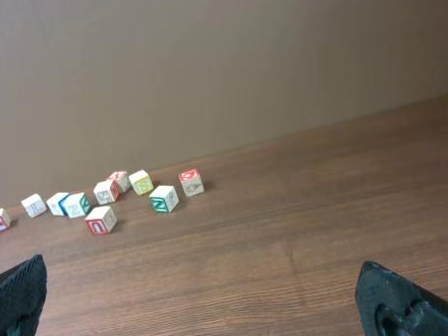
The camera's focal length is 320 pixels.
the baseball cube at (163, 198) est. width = 4.2 centimetres
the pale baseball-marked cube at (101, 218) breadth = 4.0 centimetres
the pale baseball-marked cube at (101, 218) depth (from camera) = 46.7 centimetres
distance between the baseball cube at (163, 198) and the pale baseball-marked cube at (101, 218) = 9.3 centimetres
